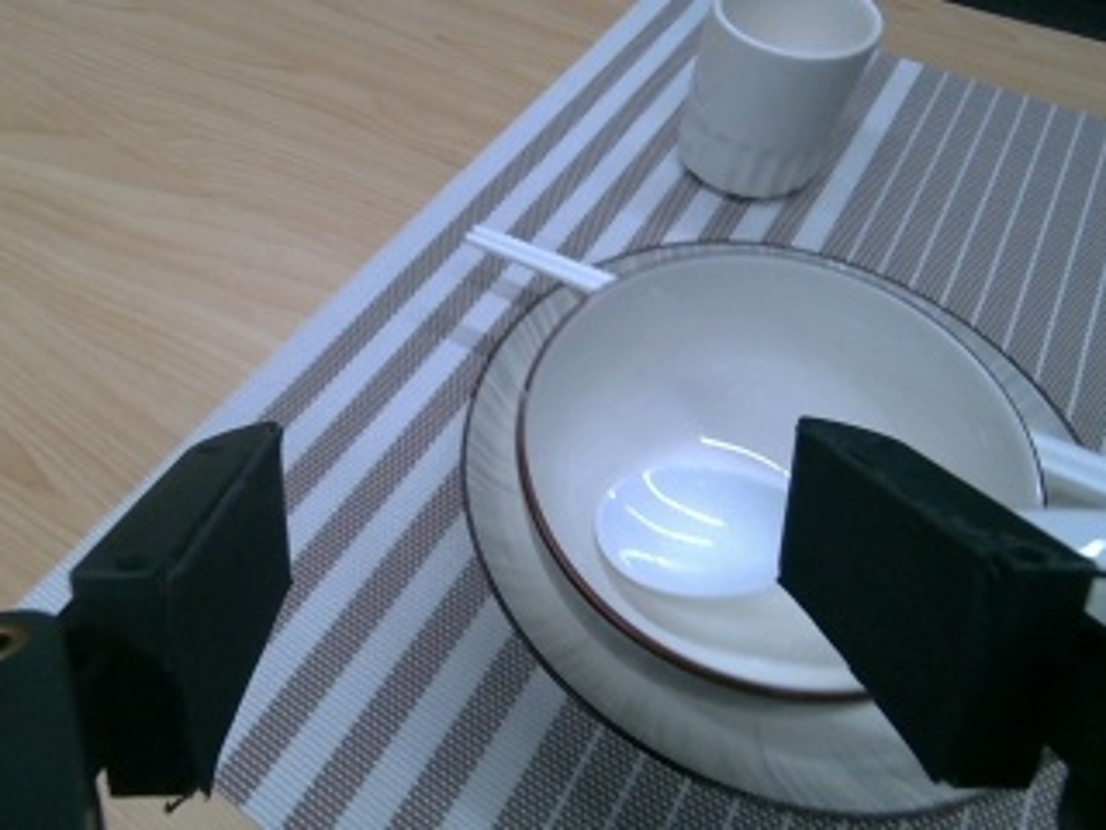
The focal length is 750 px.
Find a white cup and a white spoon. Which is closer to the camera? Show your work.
White cup: at (734, 146), depth ≈ 30.5 cm
White spoon: at (689, 520), depth ≈ 20.7 cm
Depths: 20.7 < 30.5
Answer: white spoon
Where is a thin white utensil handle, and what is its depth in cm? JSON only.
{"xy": [572, 271], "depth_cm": 25.2}
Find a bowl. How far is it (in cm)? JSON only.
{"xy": [741, 337], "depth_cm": 21.6}
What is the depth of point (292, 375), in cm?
27.4
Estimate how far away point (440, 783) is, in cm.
20.1
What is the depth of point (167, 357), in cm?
27.8
